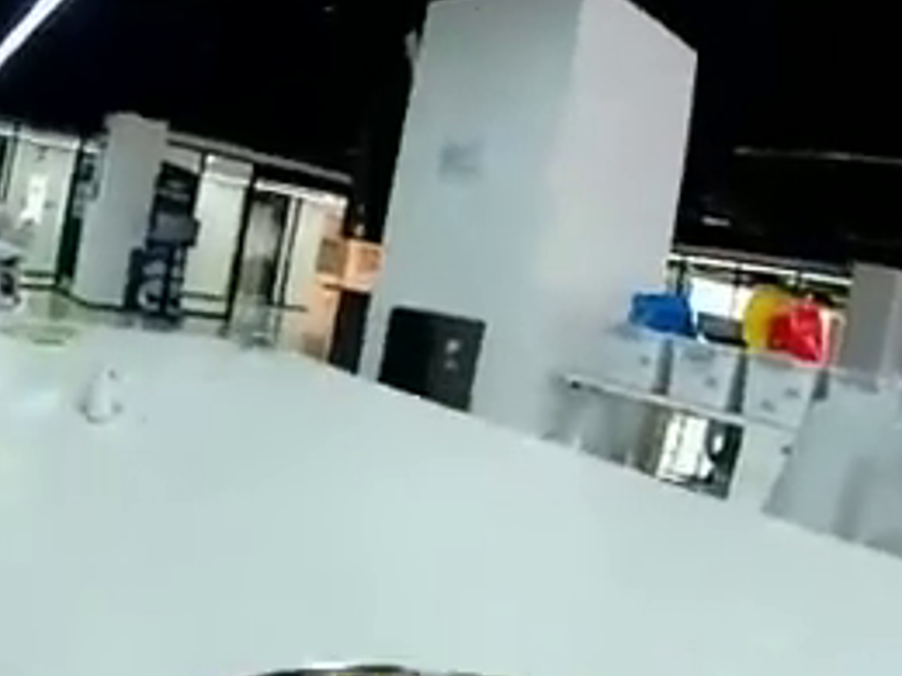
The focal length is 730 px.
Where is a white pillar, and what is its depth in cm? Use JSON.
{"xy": [546, 123], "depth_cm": 298.0}
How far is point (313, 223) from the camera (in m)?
5.465
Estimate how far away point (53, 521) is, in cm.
54.5
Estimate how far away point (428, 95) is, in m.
3.536
